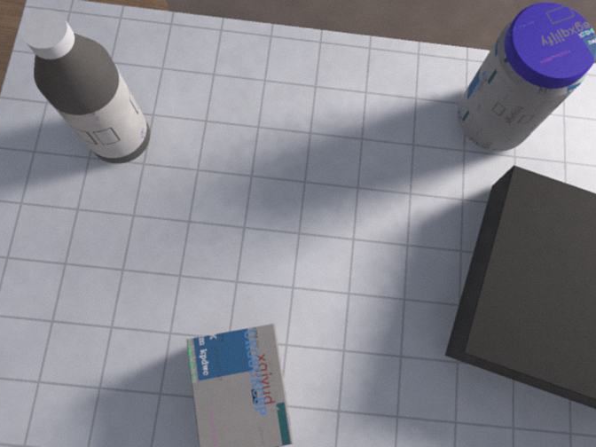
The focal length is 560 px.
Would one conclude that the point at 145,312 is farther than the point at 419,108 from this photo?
No

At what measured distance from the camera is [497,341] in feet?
1.467

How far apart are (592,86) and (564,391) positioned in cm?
32.1

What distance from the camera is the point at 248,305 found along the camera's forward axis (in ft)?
1.673

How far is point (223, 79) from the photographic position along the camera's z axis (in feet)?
1.867

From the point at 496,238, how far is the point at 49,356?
398 mm

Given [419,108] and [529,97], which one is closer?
[529,97]

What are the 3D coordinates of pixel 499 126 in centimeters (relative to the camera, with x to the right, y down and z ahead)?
(18.3, -8.8, 50.0)

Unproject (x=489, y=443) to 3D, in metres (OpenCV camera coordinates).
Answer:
(0.167, 0.192, 0.481)

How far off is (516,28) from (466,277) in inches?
8.74

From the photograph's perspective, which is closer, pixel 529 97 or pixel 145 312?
pixel 529 97

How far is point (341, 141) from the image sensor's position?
553 millimetres

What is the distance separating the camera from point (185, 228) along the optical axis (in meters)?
0.528

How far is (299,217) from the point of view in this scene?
1.746ft

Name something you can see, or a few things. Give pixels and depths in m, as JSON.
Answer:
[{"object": "jar", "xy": [527, 75], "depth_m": 0.428}, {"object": "bottle", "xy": [85, 88], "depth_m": 0.421}, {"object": "box", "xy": [239, 389], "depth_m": 0.445}]

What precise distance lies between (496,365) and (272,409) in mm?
184

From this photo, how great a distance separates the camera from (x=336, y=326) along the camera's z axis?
506 mm

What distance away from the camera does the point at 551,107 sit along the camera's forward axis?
18.14 inches
